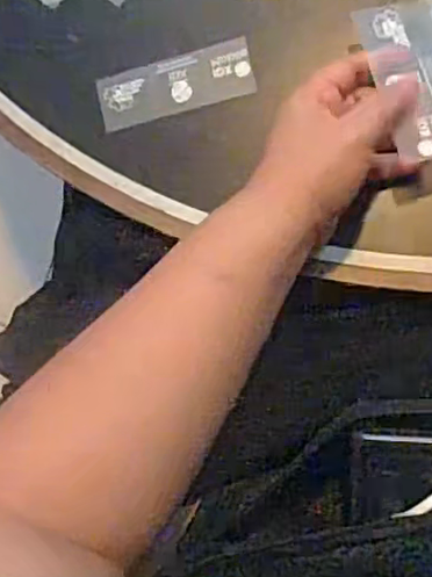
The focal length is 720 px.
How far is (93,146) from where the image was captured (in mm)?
478

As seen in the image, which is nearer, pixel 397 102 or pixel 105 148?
pixel 397 102

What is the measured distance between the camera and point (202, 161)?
466 millimetres

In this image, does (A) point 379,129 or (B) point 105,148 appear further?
(B) point 105,148

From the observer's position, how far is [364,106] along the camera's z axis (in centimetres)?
39.2

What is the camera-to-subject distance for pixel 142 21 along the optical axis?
19.10 inches

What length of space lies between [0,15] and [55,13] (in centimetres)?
3.8

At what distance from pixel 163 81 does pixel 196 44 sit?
0.108 feet

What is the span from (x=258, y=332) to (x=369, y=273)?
103 millimetres

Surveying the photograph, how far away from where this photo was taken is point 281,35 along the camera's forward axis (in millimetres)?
466

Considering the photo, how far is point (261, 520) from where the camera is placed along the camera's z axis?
1.109 ft

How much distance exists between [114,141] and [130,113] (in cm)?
2.2

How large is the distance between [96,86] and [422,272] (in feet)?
0.803

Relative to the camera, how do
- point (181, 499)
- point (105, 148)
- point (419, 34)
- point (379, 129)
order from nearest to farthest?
point (181, 499) < point (379, 129) < point (419, 34) < point (105, 148)

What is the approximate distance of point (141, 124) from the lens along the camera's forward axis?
1.563ft

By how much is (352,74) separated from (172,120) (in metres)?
0.123

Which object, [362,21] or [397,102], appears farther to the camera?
[362,21]

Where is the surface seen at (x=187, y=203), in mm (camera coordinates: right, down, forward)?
(-18, -54, 465)

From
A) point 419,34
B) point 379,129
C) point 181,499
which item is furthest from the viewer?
point 419,34

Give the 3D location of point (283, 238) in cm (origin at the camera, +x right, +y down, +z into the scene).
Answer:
(3.6, -2.6, 37.1)

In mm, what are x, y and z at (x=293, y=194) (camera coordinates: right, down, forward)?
(41, -49, 374)

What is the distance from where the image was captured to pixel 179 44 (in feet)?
1.575

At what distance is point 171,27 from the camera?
482 millimetres
